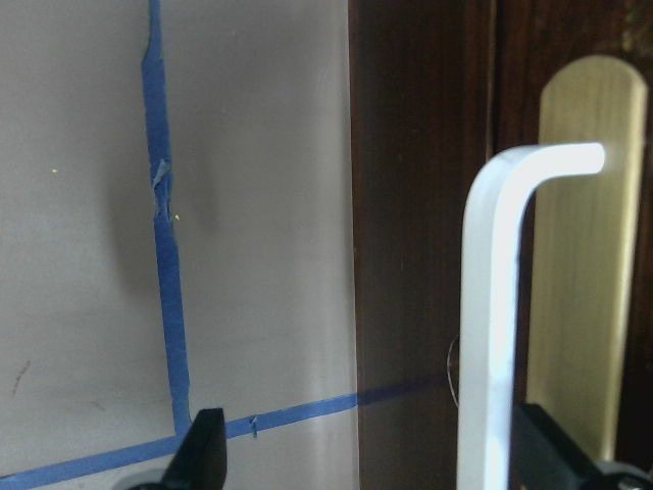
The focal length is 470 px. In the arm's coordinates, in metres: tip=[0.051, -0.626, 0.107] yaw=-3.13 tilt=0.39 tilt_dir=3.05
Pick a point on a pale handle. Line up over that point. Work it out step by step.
Pale handle: pixel (488, 306)
Where the gripper would land: (275, 321)
Offset right in the picture ≈ 0.012 m
Offset up in the picture ≈ 0.049 m
Picture right, in the arm's axes = (cos(yaw), sin(yaw)) = (cos(-3.13), sin(-3.13)) = (-1.000, -0.012)
Picture up, in the arm's axes = (-sin(yaw), cos(yaw)) = (0.012, -1.000)
Move = offset right × picture right + offset up × picture up = 0.012 × (-1.000, -0.012) + 0.049 × (0.012, -1.000) = (-0.011, -0.049) m
New position = tip + move = (0.051, -0.626) + (-0.011, -0.049) = (0.040, -0.675) m
Distance to move = √((-0.011)² + (-0.049)²) = 0.050 m
Lined up to begin with (within 0.02 m)? 0.050 ≥ 0.02, so no
